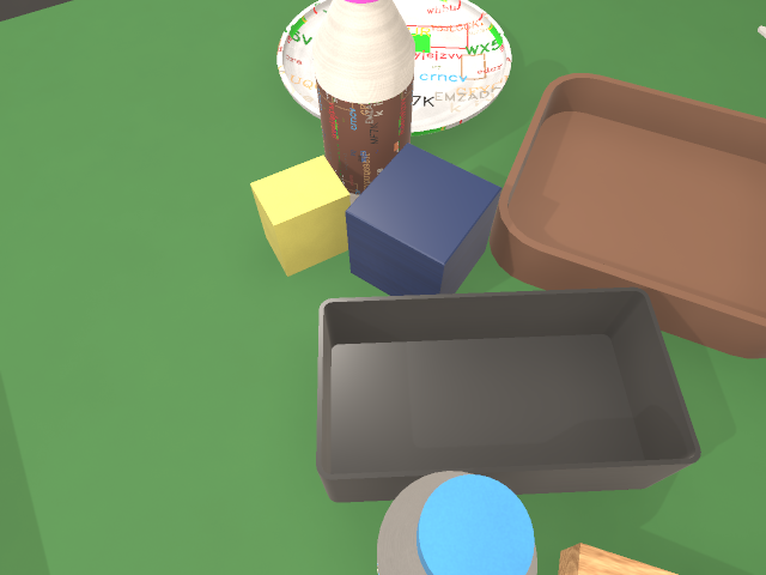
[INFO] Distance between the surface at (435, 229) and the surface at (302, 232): 83 mm
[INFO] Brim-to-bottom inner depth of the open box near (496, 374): 51 mm
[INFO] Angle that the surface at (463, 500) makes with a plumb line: 90 deg
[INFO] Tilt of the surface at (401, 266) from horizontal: 90 deg
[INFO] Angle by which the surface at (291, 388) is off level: 0 deg
